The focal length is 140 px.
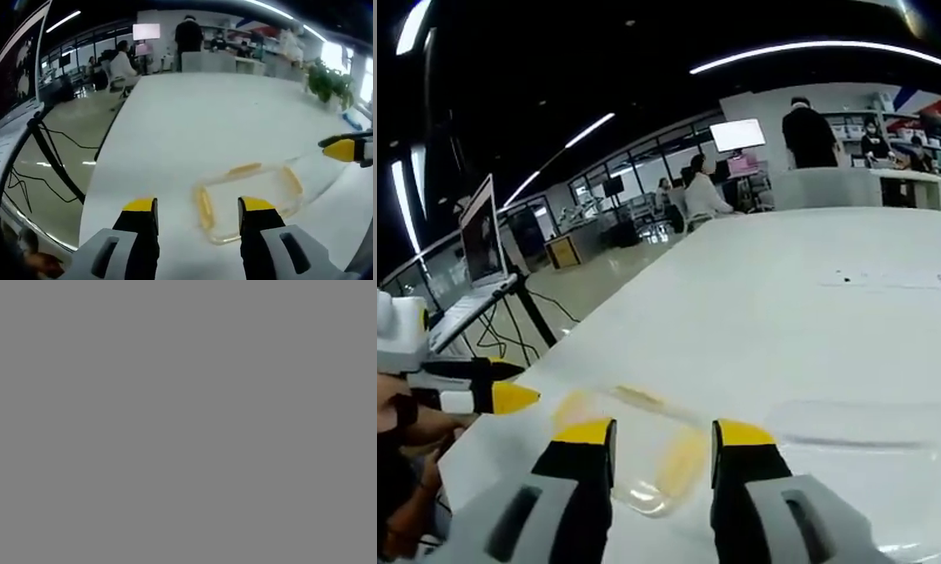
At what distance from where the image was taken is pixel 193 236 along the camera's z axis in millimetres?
154

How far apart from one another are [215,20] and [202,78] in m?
4.803

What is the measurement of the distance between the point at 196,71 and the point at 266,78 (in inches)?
23.84

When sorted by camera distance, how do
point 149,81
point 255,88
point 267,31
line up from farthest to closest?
point 267,31, point 149,81, point 255,88

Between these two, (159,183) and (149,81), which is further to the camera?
(149,81)

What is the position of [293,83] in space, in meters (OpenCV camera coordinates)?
(1.017, -0.534, 0.956)

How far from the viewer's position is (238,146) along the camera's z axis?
0.292 metres

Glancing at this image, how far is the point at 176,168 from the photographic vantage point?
0.829 ft

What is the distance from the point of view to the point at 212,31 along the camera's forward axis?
12.297 feet

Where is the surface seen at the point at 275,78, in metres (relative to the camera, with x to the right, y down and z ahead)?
(0.794, -0.549, 0.981)

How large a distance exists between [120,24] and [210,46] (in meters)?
3.489

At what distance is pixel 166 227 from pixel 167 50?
4.820 meters

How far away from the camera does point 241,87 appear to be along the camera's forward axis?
2.149 ft

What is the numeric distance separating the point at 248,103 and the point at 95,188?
54.0cm

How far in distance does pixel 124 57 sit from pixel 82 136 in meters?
1.423

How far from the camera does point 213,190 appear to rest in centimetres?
21.3

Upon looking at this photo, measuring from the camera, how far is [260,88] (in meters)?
0.664

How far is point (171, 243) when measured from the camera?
147 mm

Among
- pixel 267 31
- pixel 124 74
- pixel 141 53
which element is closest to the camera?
pixel 124 74

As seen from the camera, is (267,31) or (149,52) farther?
(267,31)

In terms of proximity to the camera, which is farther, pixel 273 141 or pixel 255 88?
pixel 255 88

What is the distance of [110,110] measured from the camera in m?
2.392

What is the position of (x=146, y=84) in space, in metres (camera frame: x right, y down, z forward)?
(-0.228, -0.312, 0.723)
